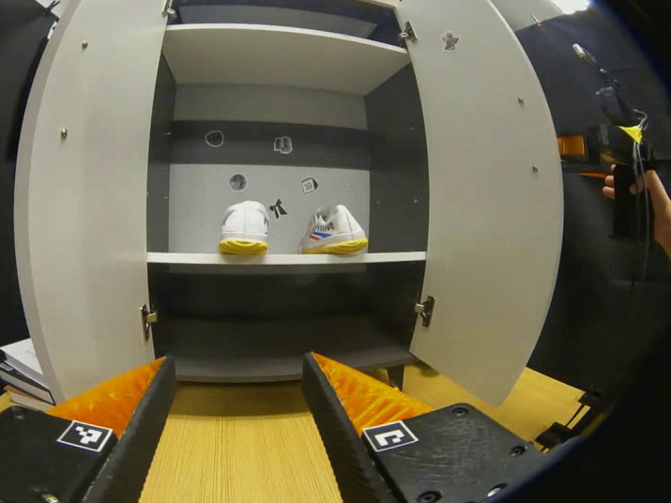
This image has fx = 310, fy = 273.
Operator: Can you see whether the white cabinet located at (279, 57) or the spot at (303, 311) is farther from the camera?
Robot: The spot at (303, 311).
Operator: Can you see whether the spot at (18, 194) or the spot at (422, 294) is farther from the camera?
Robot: The spot at (422, 294).
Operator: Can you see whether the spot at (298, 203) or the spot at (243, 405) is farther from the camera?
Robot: The spot at (298, 203).
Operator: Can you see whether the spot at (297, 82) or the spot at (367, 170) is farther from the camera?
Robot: The spot at (367, 170).
